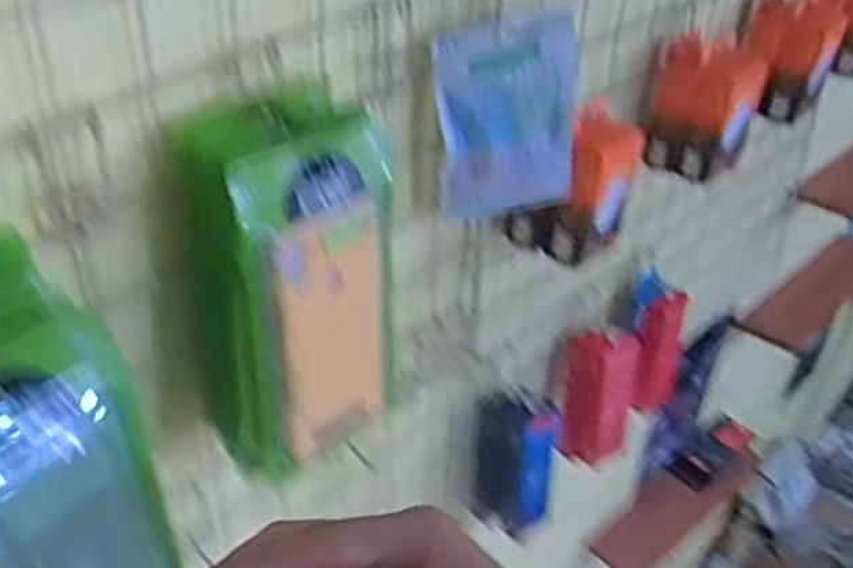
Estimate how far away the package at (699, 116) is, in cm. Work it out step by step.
Edge pixels: (731, 36), (682, 178)
True size ≈ 14.4 cm
Size in the image = √((731 - 682)² + (178 - 36)²) = 150 px
Focal length ≈ 890 px
Depth = focal length · true size / size in the image = 890 · 14.4 / 150 = 85.4 cm
